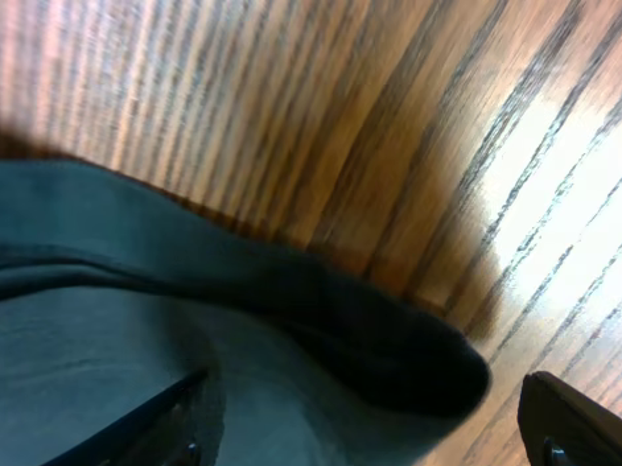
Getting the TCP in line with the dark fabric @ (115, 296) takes five centimetres to the left and two centimetres up.
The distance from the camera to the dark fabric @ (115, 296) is nine centimetres.
